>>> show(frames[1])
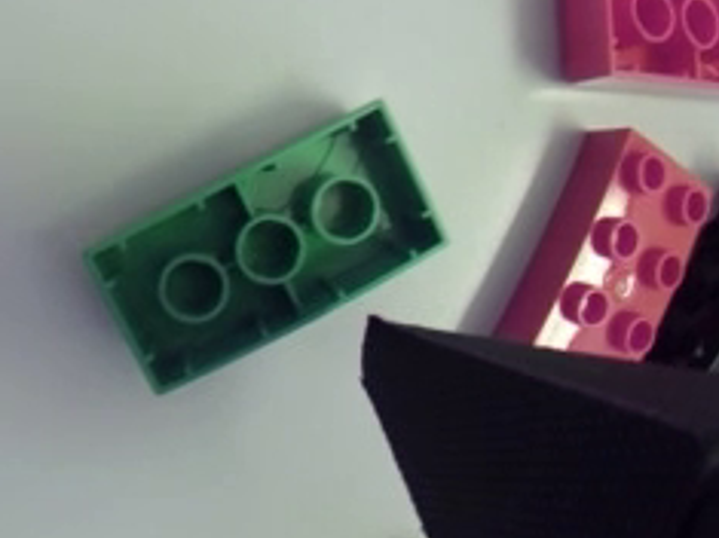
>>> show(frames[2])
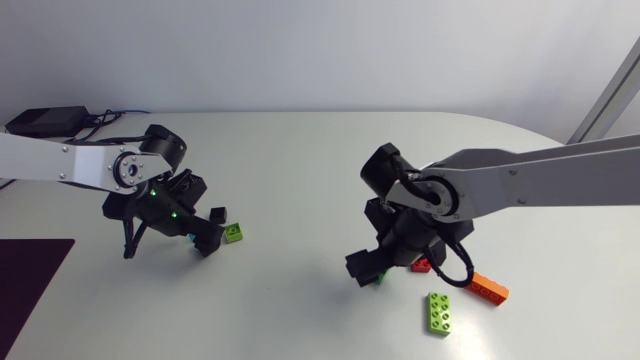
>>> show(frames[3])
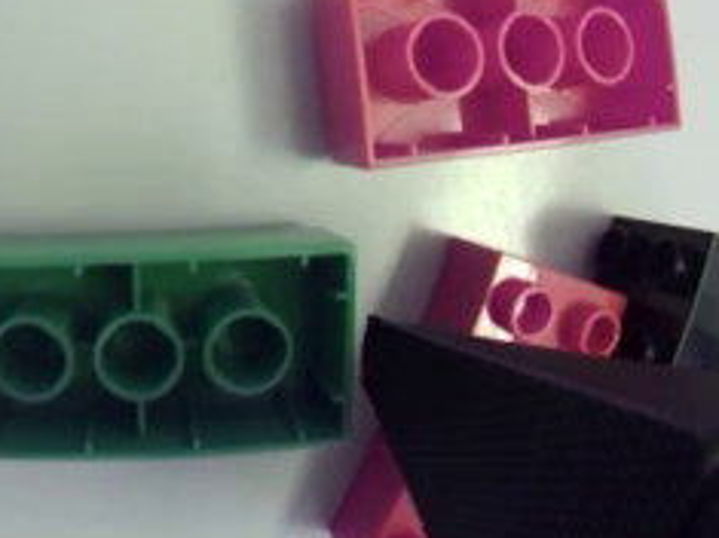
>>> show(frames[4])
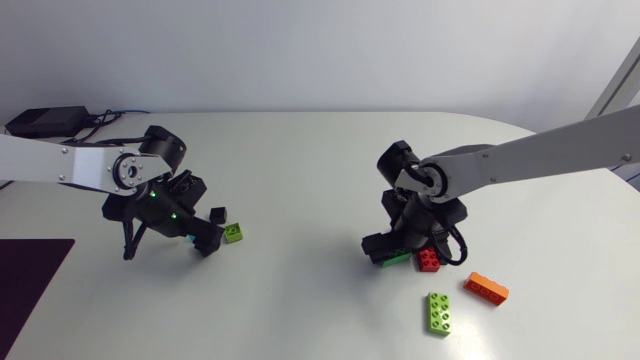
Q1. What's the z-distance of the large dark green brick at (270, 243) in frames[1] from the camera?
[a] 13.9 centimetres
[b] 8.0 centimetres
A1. a

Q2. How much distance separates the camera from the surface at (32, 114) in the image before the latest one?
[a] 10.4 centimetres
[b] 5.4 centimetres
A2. a

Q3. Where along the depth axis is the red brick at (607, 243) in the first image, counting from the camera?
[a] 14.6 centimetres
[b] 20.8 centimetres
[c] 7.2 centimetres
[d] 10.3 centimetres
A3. a

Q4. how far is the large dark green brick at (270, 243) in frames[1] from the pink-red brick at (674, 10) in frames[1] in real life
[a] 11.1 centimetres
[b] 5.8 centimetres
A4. a

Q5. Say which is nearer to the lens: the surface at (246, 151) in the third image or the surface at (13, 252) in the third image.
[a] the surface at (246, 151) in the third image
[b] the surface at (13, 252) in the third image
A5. b

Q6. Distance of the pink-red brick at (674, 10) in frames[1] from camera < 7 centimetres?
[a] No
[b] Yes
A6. a

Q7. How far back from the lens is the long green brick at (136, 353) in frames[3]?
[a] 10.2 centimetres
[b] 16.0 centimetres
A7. a

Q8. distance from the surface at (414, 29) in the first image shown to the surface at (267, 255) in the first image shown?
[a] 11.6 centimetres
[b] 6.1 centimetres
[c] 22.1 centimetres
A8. b

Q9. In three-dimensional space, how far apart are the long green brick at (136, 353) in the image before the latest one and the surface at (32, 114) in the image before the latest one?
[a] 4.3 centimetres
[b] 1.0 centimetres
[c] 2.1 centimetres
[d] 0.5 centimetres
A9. a

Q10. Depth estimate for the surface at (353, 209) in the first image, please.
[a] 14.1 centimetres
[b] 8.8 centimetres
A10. a

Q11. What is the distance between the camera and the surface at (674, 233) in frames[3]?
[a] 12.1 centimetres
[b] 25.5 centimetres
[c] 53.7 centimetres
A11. a

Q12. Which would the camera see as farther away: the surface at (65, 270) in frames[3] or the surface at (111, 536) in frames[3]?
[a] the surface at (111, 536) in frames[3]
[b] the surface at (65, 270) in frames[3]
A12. a

